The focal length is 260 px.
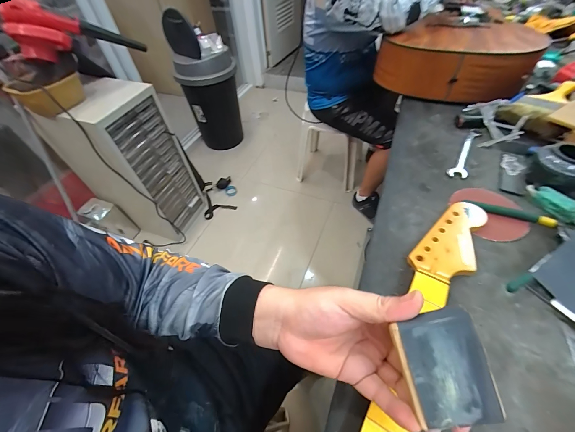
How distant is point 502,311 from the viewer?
13.75 inches

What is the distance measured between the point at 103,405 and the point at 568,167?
713mm

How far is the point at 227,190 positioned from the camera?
63.50 inches

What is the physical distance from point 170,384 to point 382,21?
2.855 feet

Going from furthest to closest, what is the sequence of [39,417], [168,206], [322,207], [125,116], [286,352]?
1. [322,207]
2. [168,206]
3. [125,116]
4. [286,352]
5. [39,417]

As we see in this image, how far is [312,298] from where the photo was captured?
0.832 feet

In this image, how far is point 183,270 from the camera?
348 mm

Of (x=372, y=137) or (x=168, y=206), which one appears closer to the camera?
(x=372, y=137)

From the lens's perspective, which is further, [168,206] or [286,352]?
[168,206]

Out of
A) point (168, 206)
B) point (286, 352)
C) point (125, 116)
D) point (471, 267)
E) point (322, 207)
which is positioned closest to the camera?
point (286, 352)

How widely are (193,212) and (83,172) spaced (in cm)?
51.3

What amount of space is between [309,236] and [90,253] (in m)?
1.266

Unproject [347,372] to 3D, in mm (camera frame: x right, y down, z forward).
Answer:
(59, 155, 256)

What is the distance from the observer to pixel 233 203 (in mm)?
1548

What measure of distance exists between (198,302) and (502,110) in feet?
2.408

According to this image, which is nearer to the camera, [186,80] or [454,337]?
[454,337]

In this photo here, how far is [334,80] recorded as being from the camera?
1.037 m

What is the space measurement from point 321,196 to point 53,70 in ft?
4.134

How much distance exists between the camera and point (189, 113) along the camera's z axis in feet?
5.778

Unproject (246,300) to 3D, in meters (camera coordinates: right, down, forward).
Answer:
(-0.048, 0.100, 0.306)

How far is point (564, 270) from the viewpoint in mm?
346

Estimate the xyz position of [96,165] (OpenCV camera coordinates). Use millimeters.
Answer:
(-747, -198, 1010)

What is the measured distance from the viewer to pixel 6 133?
158.0 centimetres
